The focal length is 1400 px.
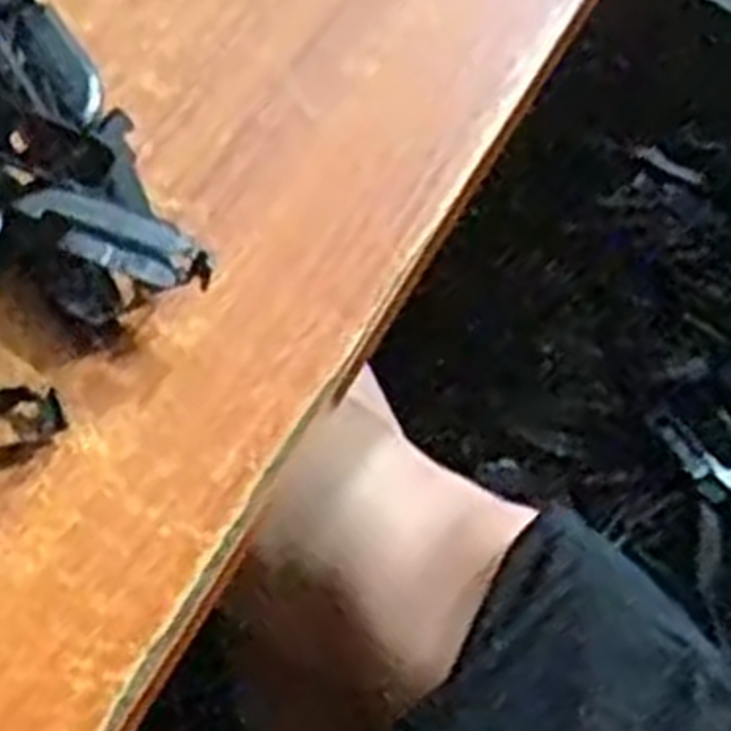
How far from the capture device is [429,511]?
1.690 ft

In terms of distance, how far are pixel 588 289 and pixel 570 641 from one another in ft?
1.30

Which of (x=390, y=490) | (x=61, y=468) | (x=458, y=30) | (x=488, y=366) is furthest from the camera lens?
(x=488, y=366)

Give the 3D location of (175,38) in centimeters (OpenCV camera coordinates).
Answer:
(-5.9, -10.2, 43.0)

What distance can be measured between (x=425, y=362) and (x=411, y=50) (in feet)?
1.23

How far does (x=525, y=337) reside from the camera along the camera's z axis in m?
0.81

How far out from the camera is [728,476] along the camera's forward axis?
79.5 centimetres

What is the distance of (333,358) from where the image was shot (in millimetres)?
385

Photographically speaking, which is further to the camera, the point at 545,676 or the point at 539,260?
the point at 539,260

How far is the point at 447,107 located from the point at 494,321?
0.38 meters

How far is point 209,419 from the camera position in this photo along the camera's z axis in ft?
1.22

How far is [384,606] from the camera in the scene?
1.604ft

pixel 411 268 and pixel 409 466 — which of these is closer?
pixel 411 268

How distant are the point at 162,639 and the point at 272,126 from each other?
0.517ft

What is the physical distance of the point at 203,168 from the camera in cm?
40.7

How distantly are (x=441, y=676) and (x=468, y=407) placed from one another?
34.2 centimetres

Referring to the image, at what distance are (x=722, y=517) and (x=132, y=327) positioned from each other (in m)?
0.49

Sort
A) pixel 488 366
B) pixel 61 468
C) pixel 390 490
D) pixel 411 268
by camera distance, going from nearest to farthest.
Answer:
pixel 61 468
pixel 411 268
pixel 390 490
pixel 488 366

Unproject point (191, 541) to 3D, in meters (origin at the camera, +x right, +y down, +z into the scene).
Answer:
(-0.044, 0.045, 0.356)

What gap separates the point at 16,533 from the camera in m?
0.35

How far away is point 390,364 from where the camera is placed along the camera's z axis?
79.9 cm

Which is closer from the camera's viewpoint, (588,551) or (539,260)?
(588,551)

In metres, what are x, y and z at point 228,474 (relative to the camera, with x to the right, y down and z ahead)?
(-0.036, 0.028, 0.365)
